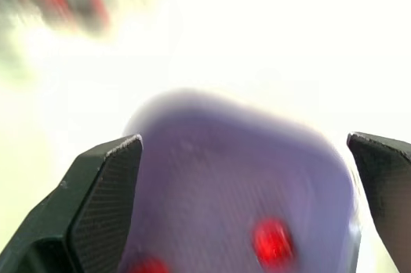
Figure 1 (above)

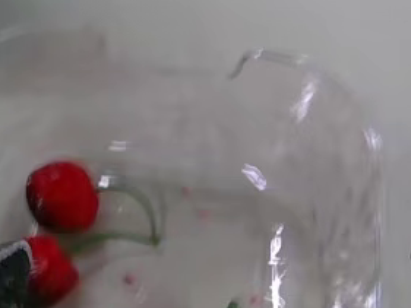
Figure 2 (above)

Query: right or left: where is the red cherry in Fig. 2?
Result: left
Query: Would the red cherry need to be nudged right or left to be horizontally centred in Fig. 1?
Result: left
